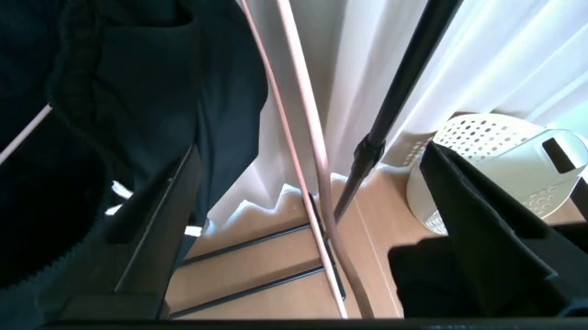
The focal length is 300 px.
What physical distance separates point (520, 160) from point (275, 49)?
3.180 feet

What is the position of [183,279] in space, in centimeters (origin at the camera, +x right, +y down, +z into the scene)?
(-40.4, 42.6, 110.6)

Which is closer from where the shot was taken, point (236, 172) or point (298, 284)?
point (236, 172)

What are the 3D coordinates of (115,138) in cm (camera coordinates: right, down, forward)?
(-14.9, -2.1, 25.1)

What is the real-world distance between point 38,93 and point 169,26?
0.116 meters

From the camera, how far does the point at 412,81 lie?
0.852 feet

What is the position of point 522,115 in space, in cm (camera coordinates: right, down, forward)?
(80.8, -17.0, 105.3)

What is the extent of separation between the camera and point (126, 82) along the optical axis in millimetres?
252

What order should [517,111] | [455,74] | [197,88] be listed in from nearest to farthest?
[197,88]
[455,74]
[517,111]

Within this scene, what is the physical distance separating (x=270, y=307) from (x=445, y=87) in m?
0.895

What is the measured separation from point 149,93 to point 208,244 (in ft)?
3.222

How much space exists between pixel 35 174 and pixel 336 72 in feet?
1.791

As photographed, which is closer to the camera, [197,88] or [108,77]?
[108,77]

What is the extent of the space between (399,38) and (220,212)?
2.609ft

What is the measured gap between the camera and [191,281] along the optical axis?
1.101 meters

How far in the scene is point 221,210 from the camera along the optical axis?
106.8cm

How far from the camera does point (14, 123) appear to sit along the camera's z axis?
21.3cm

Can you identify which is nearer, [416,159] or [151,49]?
[151,49]

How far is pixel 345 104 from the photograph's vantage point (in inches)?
31.31

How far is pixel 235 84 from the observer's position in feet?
1.337

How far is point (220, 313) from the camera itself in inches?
41.28

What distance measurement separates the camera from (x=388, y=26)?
22.34 inches

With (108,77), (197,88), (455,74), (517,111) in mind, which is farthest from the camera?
(517,111)
